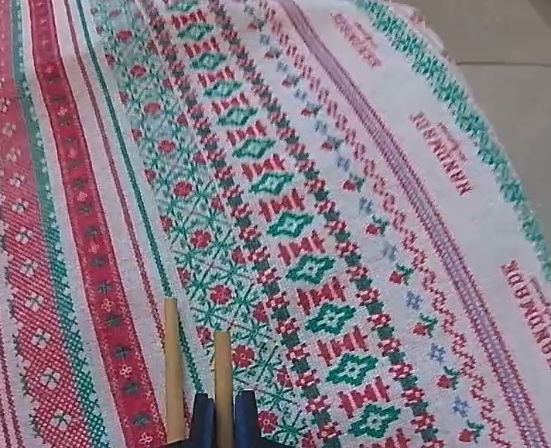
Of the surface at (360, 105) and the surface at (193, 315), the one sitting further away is the surface at (360, 105).
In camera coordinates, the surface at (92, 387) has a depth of 138 mm.
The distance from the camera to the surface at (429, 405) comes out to 134 mm.
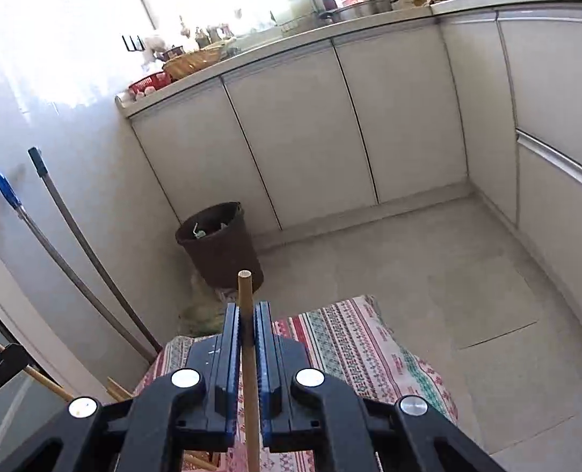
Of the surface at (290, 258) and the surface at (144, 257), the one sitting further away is the surface at (290, 258).
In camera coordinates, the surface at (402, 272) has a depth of 1023 mm.
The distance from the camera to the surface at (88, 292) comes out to 626 mm.
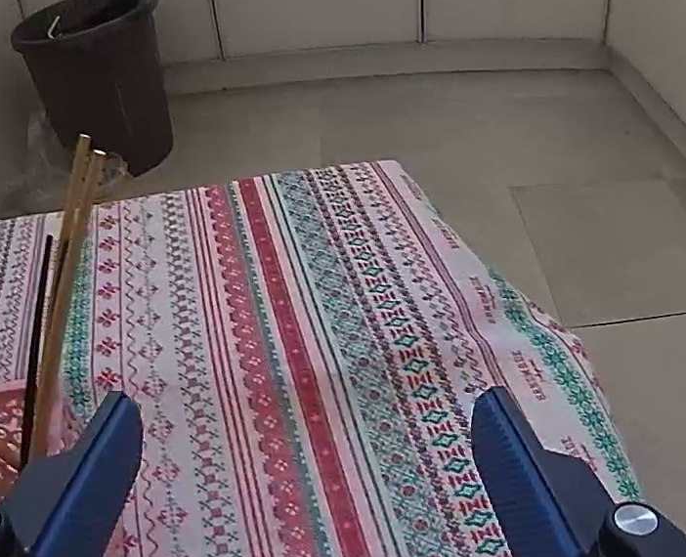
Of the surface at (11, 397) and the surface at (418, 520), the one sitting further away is the surface at (418, 520).
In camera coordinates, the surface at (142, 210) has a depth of 491 mm.
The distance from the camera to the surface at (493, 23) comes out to 1089 mm.
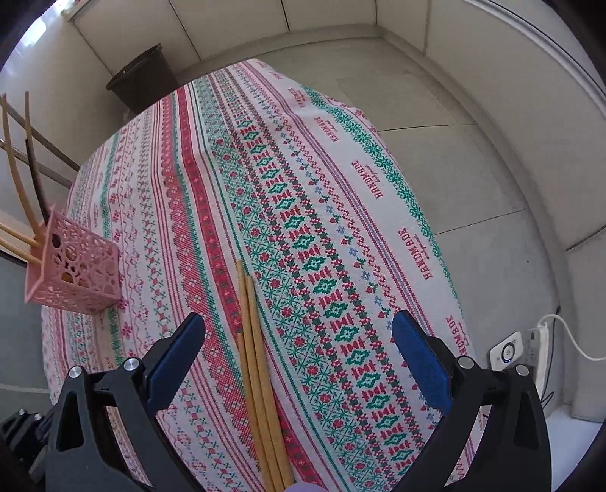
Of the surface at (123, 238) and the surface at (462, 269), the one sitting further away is the surface at (462, 269).
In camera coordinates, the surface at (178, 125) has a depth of 240 mm.
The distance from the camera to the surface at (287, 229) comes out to 172 mm.
